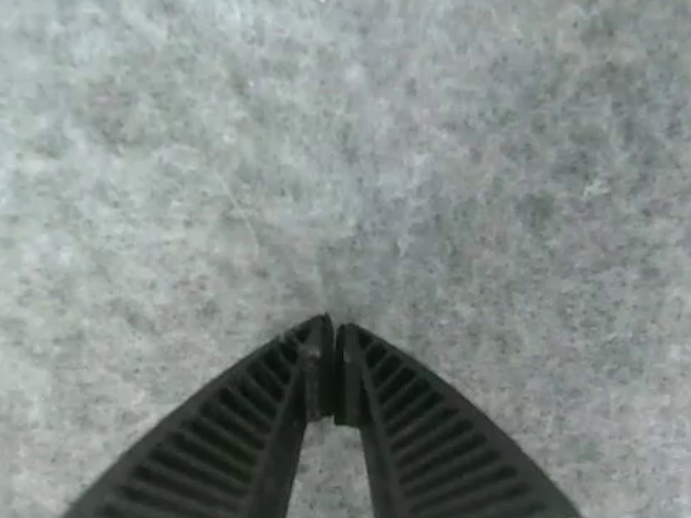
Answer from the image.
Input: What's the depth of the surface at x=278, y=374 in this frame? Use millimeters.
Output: 111 mm from the camera.
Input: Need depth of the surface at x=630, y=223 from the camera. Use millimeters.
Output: The surface at x=630, y=223 sits about 123 mm away.
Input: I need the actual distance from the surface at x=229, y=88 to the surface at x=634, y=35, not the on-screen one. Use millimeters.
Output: Just about 74 mm.
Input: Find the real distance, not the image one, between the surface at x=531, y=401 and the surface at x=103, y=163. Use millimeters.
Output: About 93 mm apart.
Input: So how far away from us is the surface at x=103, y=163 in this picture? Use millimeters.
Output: 113 mm from the camera.
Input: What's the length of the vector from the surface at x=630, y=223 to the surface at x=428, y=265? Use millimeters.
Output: It's about 40 mm.
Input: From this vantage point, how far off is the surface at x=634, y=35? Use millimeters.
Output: Its depth is about 116 mm.
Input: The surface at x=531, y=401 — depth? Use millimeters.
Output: Maybe 131 mm.
